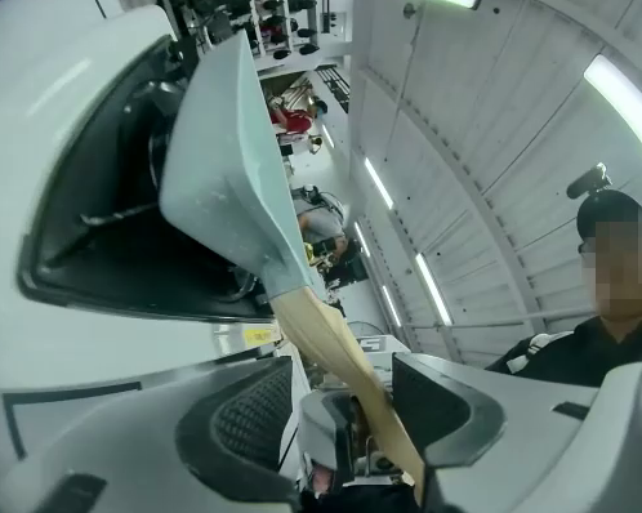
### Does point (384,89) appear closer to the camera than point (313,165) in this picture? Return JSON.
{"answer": true}

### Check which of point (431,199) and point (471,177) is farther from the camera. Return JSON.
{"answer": "point (431,199)"}

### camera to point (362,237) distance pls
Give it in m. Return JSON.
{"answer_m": 4.57}

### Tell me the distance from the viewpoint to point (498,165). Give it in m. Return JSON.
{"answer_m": 1.40}

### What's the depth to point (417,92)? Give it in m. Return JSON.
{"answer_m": 2.07}

